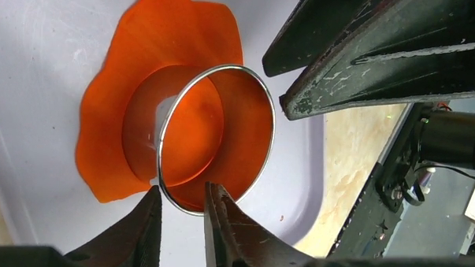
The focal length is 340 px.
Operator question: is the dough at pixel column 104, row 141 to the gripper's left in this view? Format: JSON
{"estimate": true}

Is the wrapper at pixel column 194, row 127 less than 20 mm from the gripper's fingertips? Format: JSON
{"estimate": false}

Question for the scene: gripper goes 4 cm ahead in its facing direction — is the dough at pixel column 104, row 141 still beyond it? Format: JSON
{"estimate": false}

